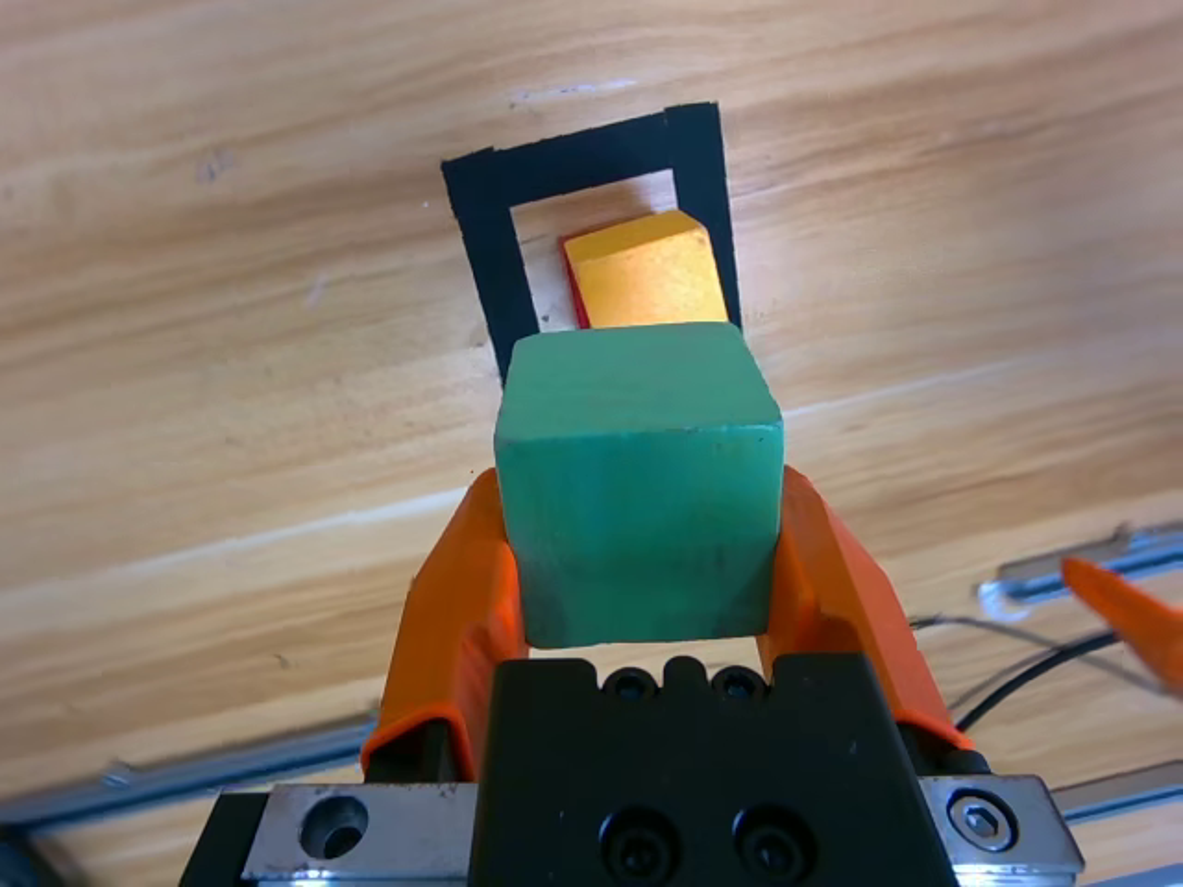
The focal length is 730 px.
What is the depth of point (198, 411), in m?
0.29
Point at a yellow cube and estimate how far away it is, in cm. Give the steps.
Position in the image: (647, 272)
Endpoints: (573, 293), (714, 261)
Apparent span = sqrt((714 - 573)**2 + (293 - 261)**2) = 145 px
Real span ~ 4.1 cm
Distance = focal length * real span / apparent span = 730 * 4.1 / 145 = 20.6 cm
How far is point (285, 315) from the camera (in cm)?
27.8
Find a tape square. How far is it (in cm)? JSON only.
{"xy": [485, 250], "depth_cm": 27.6}
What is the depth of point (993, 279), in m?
0.30
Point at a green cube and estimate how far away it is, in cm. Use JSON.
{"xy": [638, 481], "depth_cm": 10.7}
